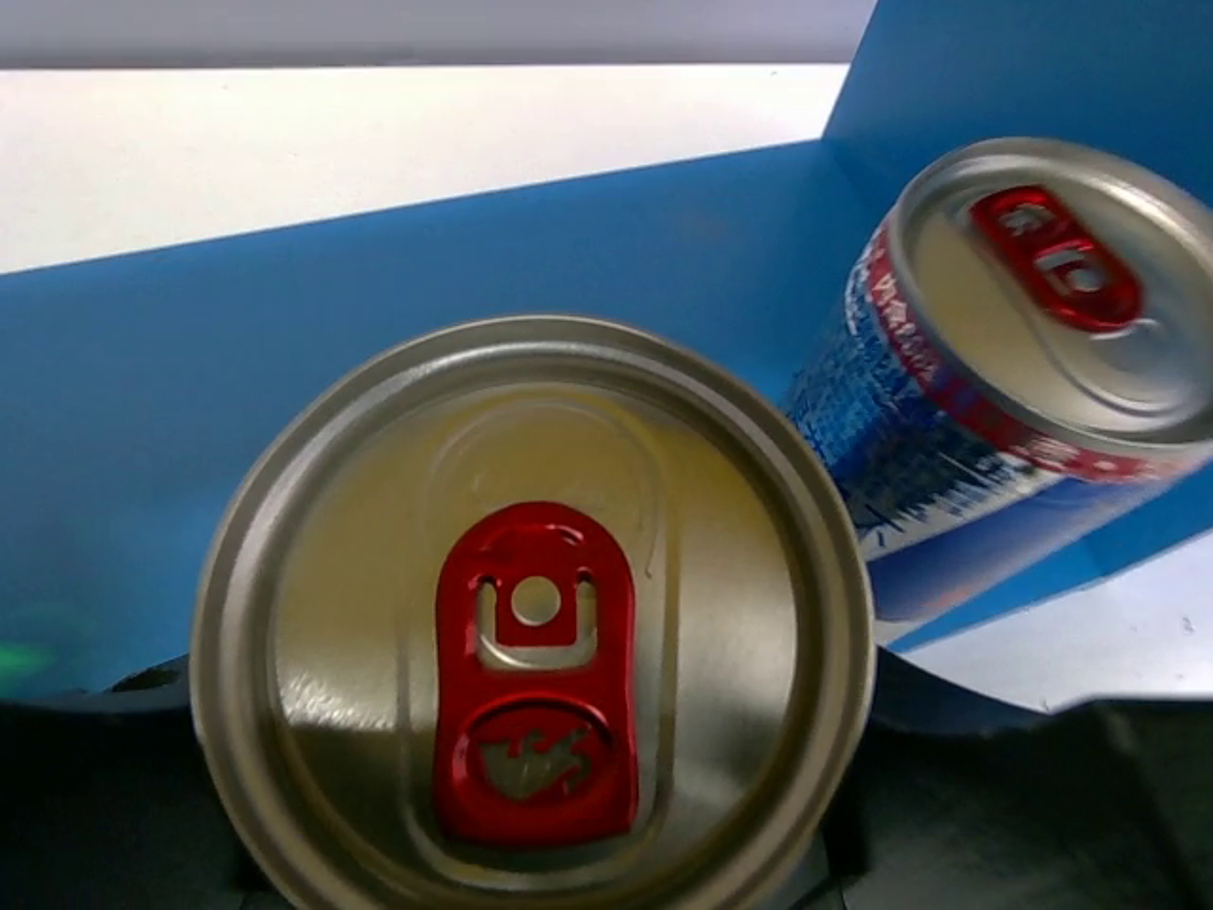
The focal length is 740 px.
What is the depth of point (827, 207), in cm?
29.0
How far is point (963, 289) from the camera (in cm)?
9.3
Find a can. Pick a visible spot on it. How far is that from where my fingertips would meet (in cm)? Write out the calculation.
Where the fingertips would meet: at (574, 548), depth ≈ 14.9 cm
Can: at (423, 658), depth ≈ 7.3 cm
Forward = object depth - fingertip depth = 7.3 - 14.9 = -7.6 cm
Right of the fingertips ≈ -1.2 cm
Down from the fingertips ≈ 0.2 cm
Straight-line distance = √(forward² + right² + down²) = √((-7.6)² + (-1.2)² + 0.2²) = 7.7 cm
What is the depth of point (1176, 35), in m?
0.171
